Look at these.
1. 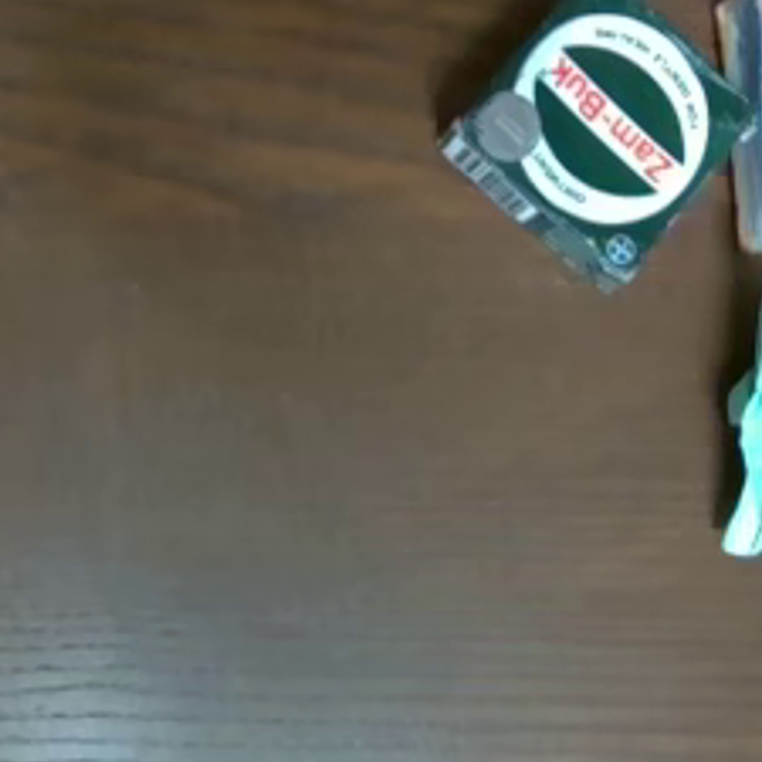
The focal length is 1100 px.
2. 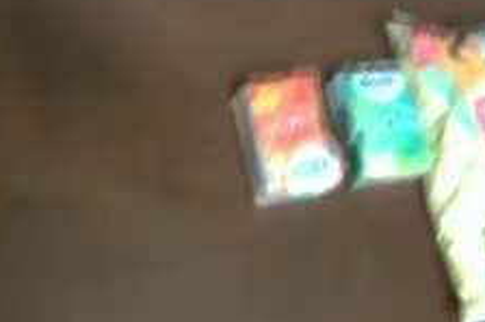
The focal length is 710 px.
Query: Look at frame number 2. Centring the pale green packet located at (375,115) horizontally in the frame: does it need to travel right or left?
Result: left
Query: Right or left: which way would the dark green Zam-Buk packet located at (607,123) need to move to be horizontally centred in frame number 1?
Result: left
